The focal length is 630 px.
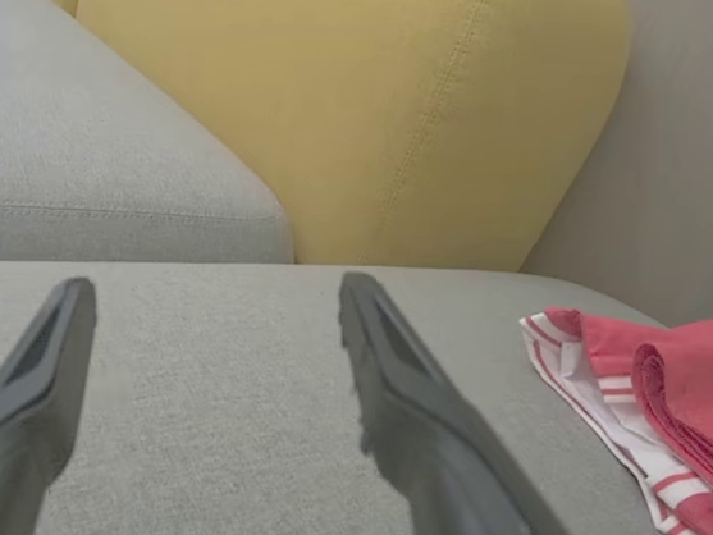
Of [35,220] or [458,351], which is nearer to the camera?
[458,351]

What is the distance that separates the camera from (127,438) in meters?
0.236

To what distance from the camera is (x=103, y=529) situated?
198 mm

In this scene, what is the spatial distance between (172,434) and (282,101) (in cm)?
58.4

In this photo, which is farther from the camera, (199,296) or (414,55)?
(414,55)

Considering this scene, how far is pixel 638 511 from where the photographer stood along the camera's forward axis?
1.120ft

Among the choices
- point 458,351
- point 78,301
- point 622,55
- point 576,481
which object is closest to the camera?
point 78,301

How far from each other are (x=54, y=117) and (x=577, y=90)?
1.808 ft

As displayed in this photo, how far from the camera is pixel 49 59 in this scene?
2.417 ft

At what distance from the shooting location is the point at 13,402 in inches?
2.78

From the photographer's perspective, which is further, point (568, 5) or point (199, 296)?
point (568, 5)

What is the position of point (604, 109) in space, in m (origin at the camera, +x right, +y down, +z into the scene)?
(0.278, -0.183, 0.785)

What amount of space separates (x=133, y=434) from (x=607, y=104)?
0.703 metres

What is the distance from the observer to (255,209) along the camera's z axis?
0.648 meters

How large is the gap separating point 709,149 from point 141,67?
0.838 metres

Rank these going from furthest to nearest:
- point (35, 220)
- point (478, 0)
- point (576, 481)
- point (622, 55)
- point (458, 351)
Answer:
point (622, 55)
point (478, 0)
point (35, 220)
point (458, 351)
point (576, 481)

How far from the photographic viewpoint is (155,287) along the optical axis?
364 mm

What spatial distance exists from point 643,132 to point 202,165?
521 mm

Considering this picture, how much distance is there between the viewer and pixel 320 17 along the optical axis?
72.6 centimetres

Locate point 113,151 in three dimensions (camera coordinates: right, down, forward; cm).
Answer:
(-23.1, -11.2, 56.6)

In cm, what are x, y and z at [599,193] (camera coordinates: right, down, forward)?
(29.1, -9.2, 84.5)

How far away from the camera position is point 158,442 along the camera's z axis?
242 millimetres

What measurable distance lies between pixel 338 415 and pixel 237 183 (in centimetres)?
40.2
